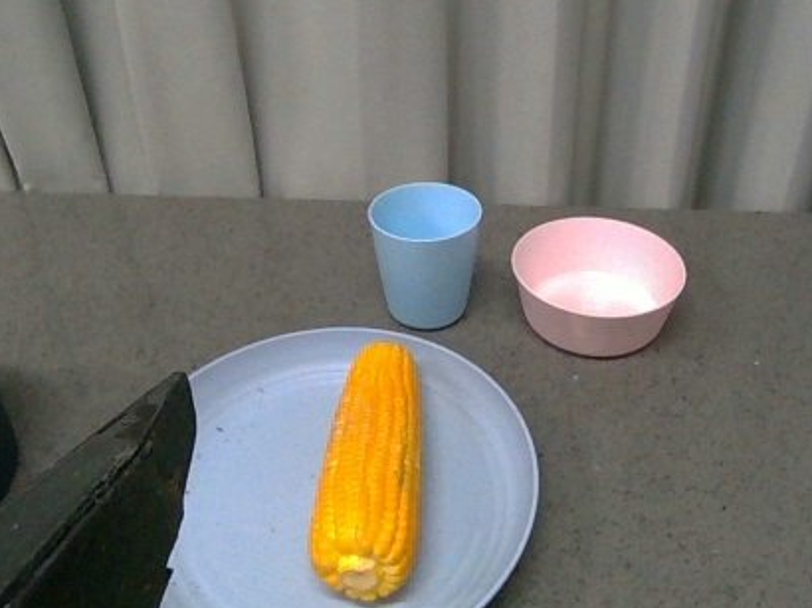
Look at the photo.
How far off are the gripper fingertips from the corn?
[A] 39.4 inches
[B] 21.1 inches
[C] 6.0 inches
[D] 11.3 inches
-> D
